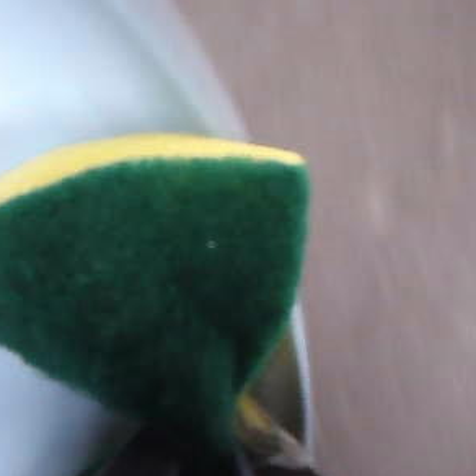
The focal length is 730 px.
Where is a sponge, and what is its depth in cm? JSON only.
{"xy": [136, 276], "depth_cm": 11.5}
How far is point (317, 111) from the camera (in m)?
0.422
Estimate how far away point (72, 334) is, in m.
0.118
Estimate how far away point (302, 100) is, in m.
0.422
